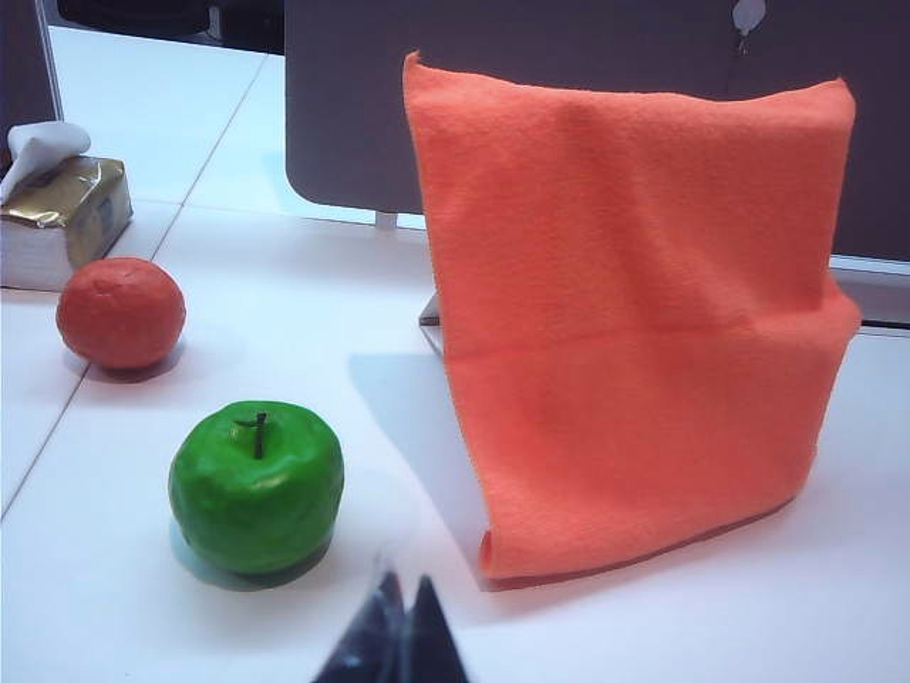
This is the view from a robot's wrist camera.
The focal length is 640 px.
Question: A person stands in front of the camera, facing it. Which of their hands, right or left, is nearer to the green apple?
Answer: Right

Question: If you stood beside the camera facing the same way as the lens, which side is the green apple on, right or left?
Answer: Left

